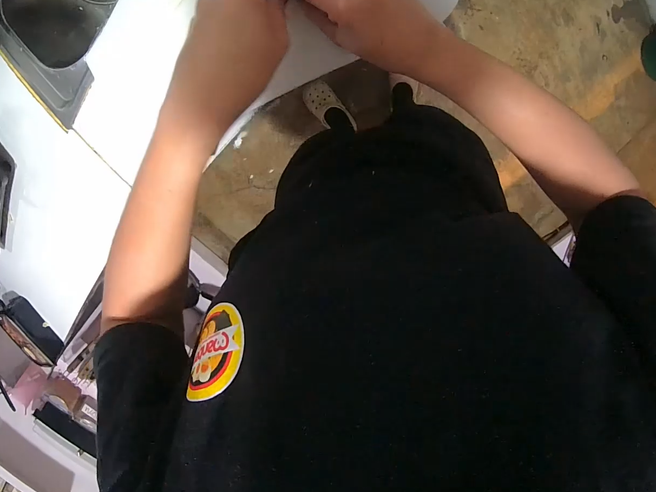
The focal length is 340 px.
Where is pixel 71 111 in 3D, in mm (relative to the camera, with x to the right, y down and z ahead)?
(-312, -161, 296)

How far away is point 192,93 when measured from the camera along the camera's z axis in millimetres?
174

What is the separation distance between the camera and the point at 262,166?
1271mm

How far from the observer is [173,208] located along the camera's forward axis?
0.209 metres

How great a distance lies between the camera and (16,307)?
0.524 metres

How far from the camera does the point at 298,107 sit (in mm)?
1133

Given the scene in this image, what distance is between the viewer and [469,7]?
2.776 ft

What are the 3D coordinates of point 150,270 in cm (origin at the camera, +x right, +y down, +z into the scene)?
(-13.2, 2.0, 22.4)

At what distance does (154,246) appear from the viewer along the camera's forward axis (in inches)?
8.62

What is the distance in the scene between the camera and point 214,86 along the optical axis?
17.3 centimetres

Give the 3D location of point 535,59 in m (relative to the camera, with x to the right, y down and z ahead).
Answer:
(0.785, -0.656, 0.910)

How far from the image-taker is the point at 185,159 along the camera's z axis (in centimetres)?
19.1
